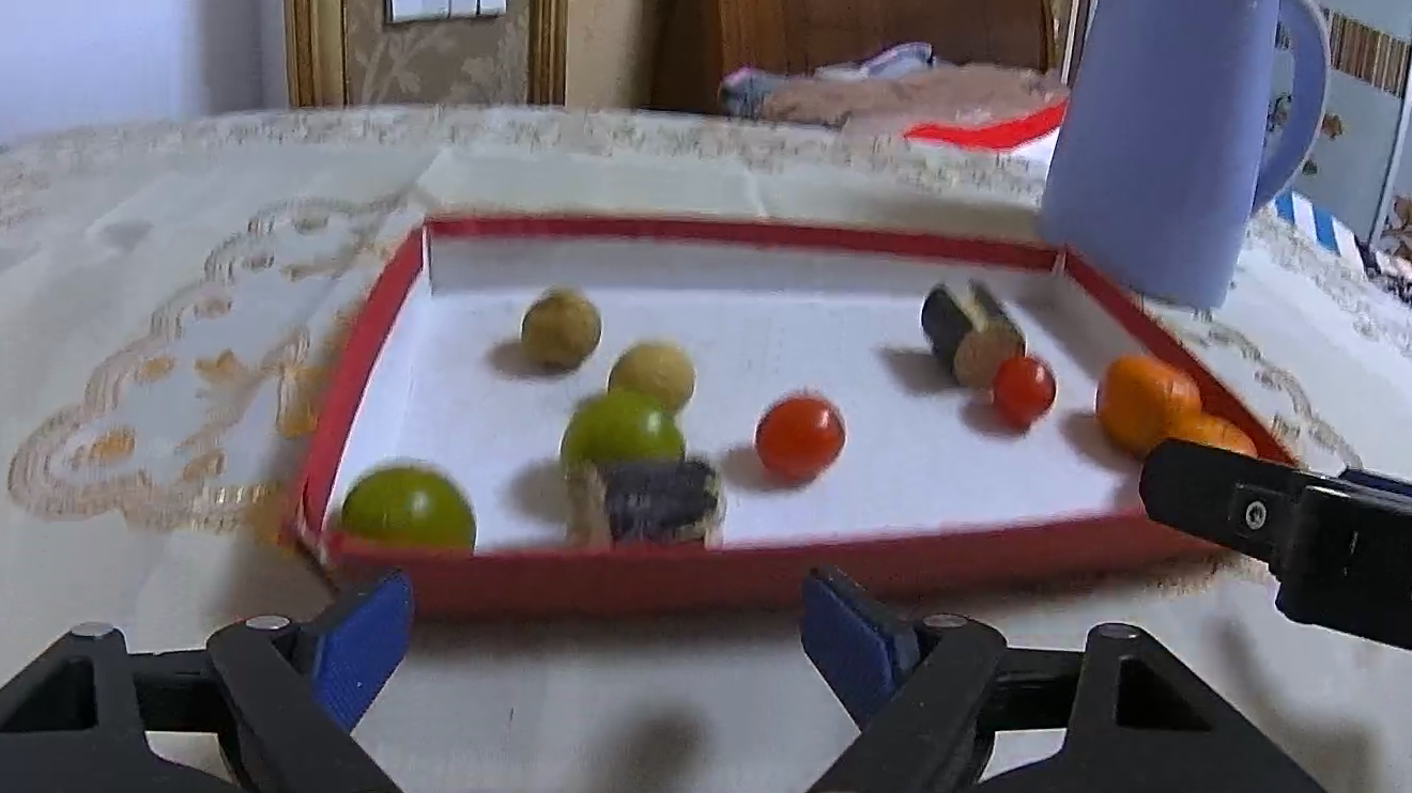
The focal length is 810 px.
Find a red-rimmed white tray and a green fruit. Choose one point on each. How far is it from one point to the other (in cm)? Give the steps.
Red-rimmed white tray: pixel (938, 498), depth ≈ 24.2 cm
Green fruit: pixel (398, 503), depth ≈ 18.5 cm
Offset in the image plane ≈ 15.7 cm
Depth offset = 24.2 - 18.5 = 5.7 cm
Total distance = √(offset in the image plane² + depth offset²) = √(15.7² + 5.7²) = 16.7 cm
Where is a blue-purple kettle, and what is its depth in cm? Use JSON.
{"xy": [1159, 170], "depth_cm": 38.6}
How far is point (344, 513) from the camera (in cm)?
18.5
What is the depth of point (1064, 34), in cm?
248.8
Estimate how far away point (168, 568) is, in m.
0.198
